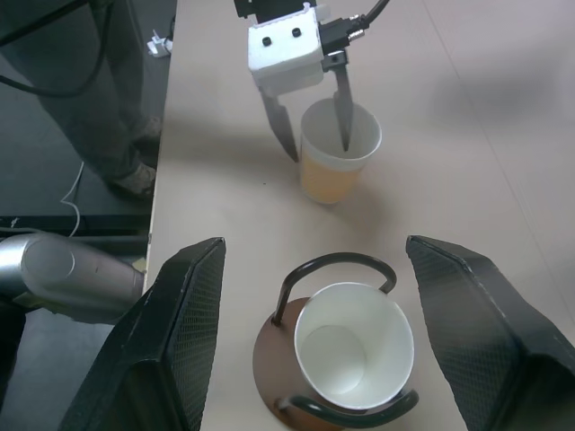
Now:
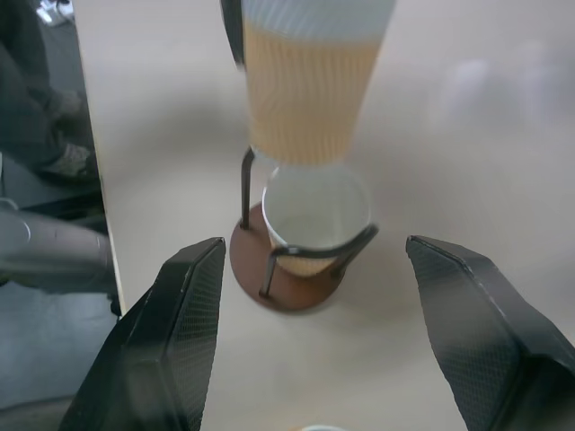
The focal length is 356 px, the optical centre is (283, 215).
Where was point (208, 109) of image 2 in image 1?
[268, 184]
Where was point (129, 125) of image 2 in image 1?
[188, 186]
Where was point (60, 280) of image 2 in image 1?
[90, 313]
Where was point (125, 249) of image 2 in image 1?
hidden
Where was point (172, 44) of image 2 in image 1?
[248, 111]
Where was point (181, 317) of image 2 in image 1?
on the gripper
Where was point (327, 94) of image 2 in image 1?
moved
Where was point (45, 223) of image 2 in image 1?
[91, 255]
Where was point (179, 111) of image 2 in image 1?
[238, 181]
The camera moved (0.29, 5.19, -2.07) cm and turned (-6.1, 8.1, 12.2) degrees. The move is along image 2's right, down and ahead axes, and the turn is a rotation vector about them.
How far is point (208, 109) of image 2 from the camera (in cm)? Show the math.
Same point in image 1: (268, 184)
Lens distortion: small
Without the rotation = (268, 184) rotated by (6.1, -8.1, -12.2) degrees = (206, 154)
Shift in y = 154 - 109 = 45 px
Pixels from centre = 154 - 215 = -61 px
Depth = (focal length · move down - pixels from centre · move ahead) / shift = (356 · 5.19 - (-61) · (-2.07)) / 45 = (1847.64 - 126.27) / 45 = 1721.37 / 45 = 38.3 cm
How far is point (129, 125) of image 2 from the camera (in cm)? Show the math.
Same point in image 1: (188, 186)
Lens distortion: small
Without the rotation = (188, 186) rotated by (6.1, -8.1, -12.2) degrees = (122, 173)
Shift in y = 173 - 125 = 48 px
Pixels from centre = 173 - 215 = -42 px
Depth = (focal length · move down - pixels from centre · move ahead) / shift = (356 · 5.19 - (-42) · (-2.07)) / 48 = (1847.64 - 86.94) / 48 = 1760.7 / 48 = 36.7 cm
